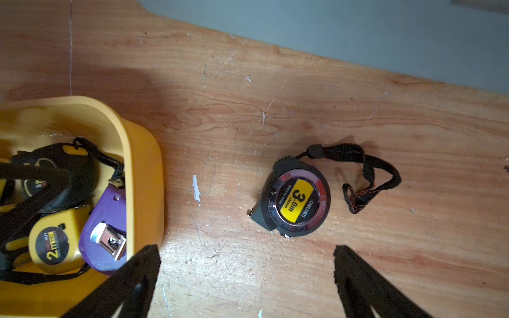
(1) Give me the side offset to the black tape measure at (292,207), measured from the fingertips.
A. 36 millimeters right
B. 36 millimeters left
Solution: A.
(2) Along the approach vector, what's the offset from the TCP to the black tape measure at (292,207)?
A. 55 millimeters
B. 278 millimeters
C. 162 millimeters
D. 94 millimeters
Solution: A.
